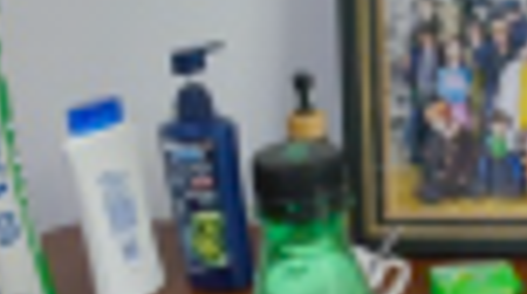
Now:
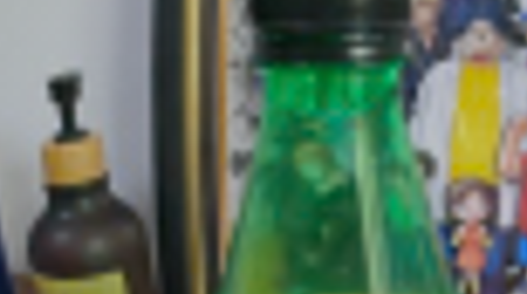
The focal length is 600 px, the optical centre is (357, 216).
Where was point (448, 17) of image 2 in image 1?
[513, 36]
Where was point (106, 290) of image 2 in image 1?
hidden
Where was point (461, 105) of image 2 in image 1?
[523, 87]
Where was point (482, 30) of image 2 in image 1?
out of view
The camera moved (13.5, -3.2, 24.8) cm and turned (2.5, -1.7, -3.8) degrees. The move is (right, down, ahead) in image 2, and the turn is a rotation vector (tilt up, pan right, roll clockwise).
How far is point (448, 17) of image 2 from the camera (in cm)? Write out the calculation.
In image 1: (513, 36)
Lens distortion: too large to triangulate
Depth by eye ≈ 33.2 cm
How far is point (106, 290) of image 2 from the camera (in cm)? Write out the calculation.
In image 1: hidden, so can't triangulate
Depth by eye ≈ 31.2 cm
